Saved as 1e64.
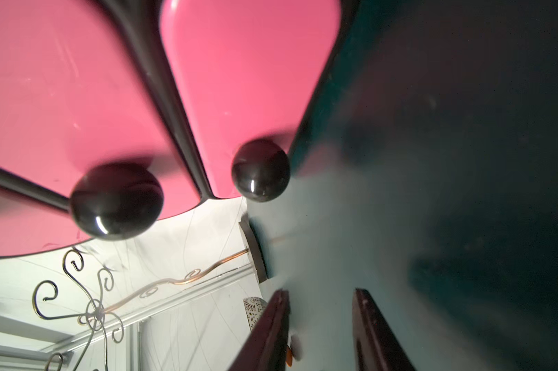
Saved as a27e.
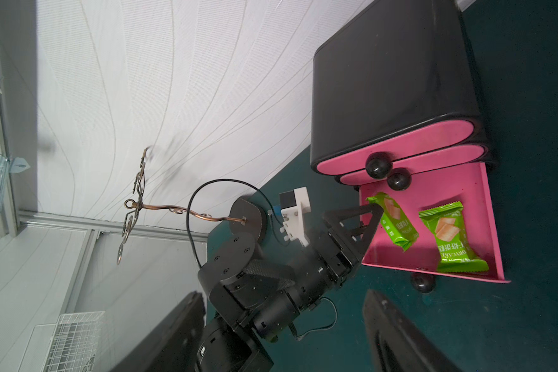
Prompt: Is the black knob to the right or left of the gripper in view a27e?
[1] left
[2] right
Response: 2

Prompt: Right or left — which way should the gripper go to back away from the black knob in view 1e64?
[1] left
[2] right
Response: 2

